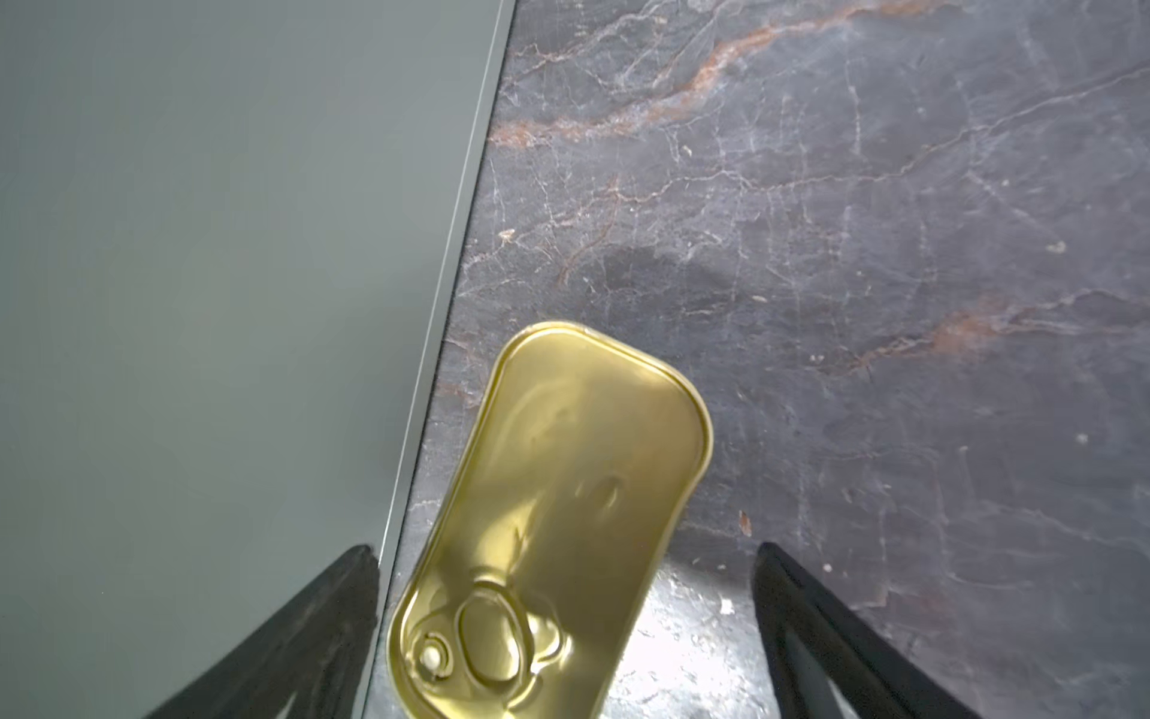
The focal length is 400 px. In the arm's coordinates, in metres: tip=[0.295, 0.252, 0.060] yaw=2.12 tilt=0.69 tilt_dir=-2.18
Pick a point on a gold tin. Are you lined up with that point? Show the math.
Gold tin: pixel (584, 460)
Going straight down, the gripper lands at: (563, 571)
Error right in the picture ≈ 0.007 m
Error up in the picture ≈ 0.024 m
Picture right, in the arm's axes = (cos(yaw), sin(yaw)) = (cos(2.12), sin(2.12)) = (-0.522, 0.853)
Picture up, in the arm's axes = (-sin(yaw), cos(yaw)) = (-0.853, -0.522)
Move = error right · picture right + error up · picture up = 0.007 · (-0.522, 0.853) + 0.024 · (-0.853, -0.522) = (-0.024, -0.007) m
Goal = tip + move = (0.295, 0.252) + (-0.024, -0.007) = (0.271, 0.245) m
Distance to move = √((-0.024)² + (-0.007)²) = 0.025 m
Lined up (within 0.02 m)? 0.025 ≥ 0.02, so no
